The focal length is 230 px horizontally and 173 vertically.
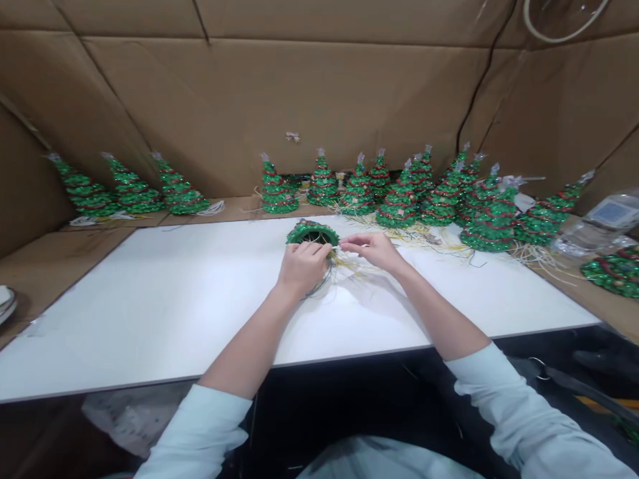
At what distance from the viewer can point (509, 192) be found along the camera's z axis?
0.38 metres

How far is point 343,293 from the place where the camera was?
0.38 meters

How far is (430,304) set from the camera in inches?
11.33

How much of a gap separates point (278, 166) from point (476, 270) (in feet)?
2.02

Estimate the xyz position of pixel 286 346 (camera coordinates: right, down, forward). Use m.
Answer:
(-0.042, 0.186, 0.307)

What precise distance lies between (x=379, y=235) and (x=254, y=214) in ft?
1.34

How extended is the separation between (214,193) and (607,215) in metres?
0.93

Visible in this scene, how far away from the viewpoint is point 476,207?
0.49m

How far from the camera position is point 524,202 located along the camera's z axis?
2.004ft

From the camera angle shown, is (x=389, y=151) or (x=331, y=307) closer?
(x=331, y=307)

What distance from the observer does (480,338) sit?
257mm

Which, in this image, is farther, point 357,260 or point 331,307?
point 357,260

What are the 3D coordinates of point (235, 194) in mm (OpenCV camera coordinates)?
(-259, -187, 739)

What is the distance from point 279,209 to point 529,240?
60.2 cm

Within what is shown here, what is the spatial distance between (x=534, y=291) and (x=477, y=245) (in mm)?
144

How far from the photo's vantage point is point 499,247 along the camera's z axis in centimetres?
43.7

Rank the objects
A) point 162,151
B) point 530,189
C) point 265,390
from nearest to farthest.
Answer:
point 265,390 < point 530,189 < point 162,151

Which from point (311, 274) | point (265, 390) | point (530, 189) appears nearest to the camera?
point (311, 274)

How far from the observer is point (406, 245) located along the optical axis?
0.49m

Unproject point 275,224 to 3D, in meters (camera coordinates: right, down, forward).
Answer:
(-0.113, -0.056, 0.620)

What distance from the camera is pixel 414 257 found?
1.462ft

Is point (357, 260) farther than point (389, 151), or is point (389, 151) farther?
point (389, 151)

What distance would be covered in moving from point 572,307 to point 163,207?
3.120 ft
